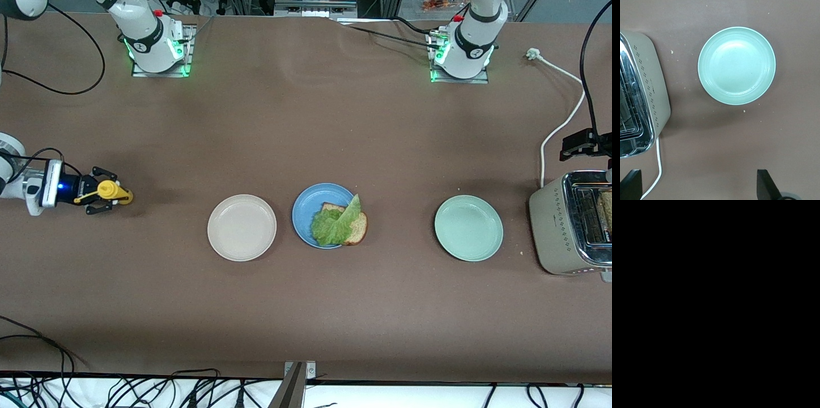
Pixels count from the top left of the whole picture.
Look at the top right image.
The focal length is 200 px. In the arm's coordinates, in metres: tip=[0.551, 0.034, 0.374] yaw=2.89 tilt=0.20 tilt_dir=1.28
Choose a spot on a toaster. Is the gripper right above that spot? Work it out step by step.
Toaster: pixel (648, 84)
Where the gripper would land: (709, 84)
Offset right in the picture ≈ -0.118 m
Offset up in the picture ≈ 0.029 m
Picture right, in the arm's axes = (cos(yaw), sin(yaw)) = (cos(2.89), sin(2.89)) = (-0.969, 0.249)
Picture up, in the arm's axes = (-sin(yaw), cos(yaw)) = (-0.249, -0.969)
Move = offset right × picture right + offset up × picture up = -0.118 × (-0.969, 0.249) + 0.029 × (-0.249, -0.969) = (0.107, -0.057) m
Goal = tip + move = (0.551, 0.034) + (0.107, -0.057) = (0.658, -0.023) m
Length of the move = √(0.107² + (-0.057)²) = 0.121 m
Lined up (within 0.02 m)? 0.121 ≥ 0.02, so no
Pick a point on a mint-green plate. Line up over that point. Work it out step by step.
Mint-green plate: pixel (736, 65)
Where the gripper would land: (709, 84)
Offset right in the picture ≈ 0.071 m
Offset up in the picture ≈ 0.047 m
Picture right, in the arm's axes = (cos(yaw), sin(yaw)) = (cos(2.89), sin(2.89)) = (-0.969, 0.249)
Picture up, in the arm's axes = (-sin(yaw), cos(yaw)) = (-0.249, -0.969)
Move = offset right × picture right + offset up × picture up = 0.071 × (-0.969, 0.249) + 0.047 × (-0.249, -0.969) = (-0.081, -0.028) m
Goal = tip + move = (0.551, 0.034) + (-0.081, -0.028) = (0.470, 0.006) m
Length of the move = √((-0.081)² + (-0.028)²) = 0.086 m
Already lined up (within 0.02 m)? 0.086 ≥ 0.02, so no
